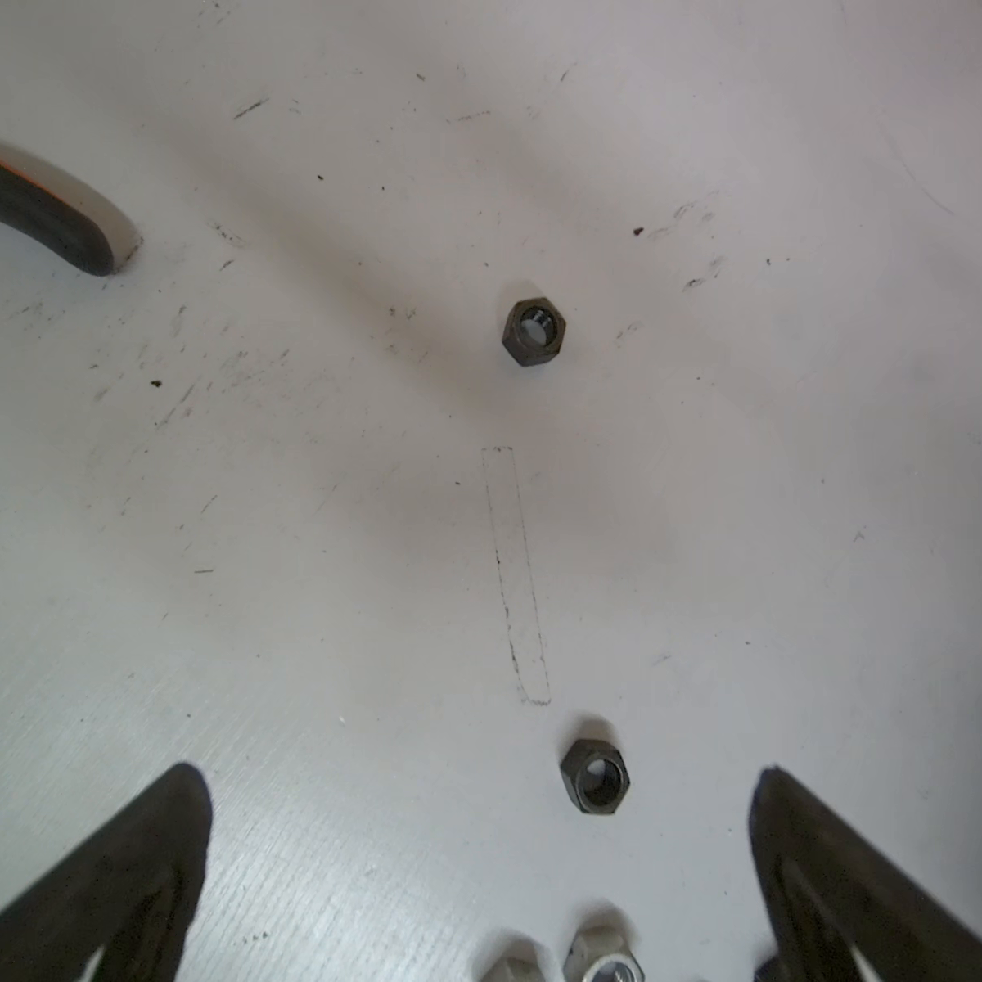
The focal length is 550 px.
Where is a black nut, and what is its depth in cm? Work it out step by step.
Position in the image: (594, 772)
Opposite edges: (562, 777), (628, 777)
Size in the image = 628 - 562 = 66 px
Real size ~ 2.4 cm
Depth = focal length * real size / size in the image = 550 * 2.4 / 66 = 20.0 cm
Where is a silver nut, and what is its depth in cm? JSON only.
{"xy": [600, 949], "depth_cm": 18.8}
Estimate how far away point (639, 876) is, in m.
0.203
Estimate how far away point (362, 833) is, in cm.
18.1
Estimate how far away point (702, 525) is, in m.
0.223
